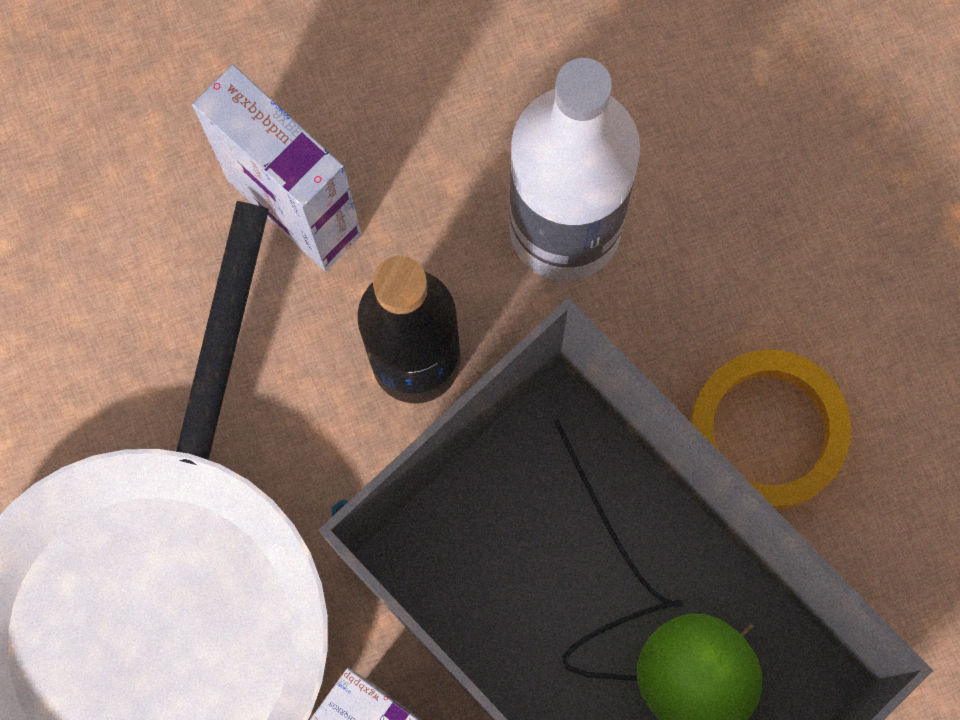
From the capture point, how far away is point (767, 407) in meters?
1.36

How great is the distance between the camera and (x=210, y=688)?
132.8 centimetres

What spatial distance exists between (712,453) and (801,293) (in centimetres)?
23.1

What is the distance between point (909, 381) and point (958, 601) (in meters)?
0.15

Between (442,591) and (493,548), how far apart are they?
0.144 ft

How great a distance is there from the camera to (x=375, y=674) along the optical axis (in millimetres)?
1333

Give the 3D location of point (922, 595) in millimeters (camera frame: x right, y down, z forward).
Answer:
(290, 154, 1339)

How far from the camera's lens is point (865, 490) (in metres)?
1.35

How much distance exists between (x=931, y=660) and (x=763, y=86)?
1.324 ft

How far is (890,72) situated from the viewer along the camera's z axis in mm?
1407

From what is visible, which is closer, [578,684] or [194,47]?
[578,684]

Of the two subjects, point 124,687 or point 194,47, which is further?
point 194,47

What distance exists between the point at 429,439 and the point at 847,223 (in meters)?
0.37

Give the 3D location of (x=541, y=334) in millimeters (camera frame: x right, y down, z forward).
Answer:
(36, -15, 1204)

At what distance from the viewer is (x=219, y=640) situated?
4.375 ft

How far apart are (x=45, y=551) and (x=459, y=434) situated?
0.29m

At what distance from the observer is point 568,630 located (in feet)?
4.38

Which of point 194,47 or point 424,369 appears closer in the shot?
point 424,369

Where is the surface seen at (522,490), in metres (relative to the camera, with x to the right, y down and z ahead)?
(0.028, 0.086, 1.352)

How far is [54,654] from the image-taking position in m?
1.33

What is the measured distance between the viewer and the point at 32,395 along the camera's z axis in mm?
1370
